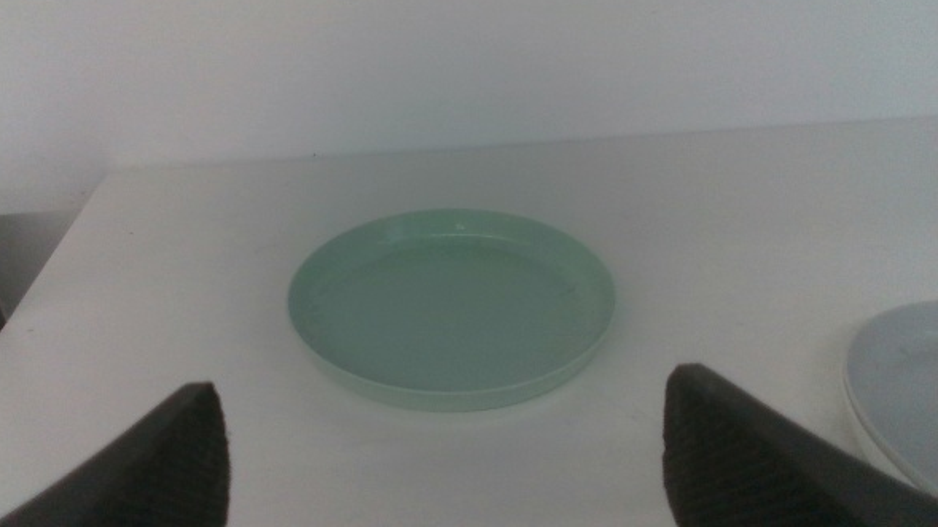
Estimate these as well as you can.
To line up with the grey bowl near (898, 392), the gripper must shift right.
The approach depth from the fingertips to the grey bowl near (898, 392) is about 19.1cm.
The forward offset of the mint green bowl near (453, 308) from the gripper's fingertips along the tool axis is 27.6cm.
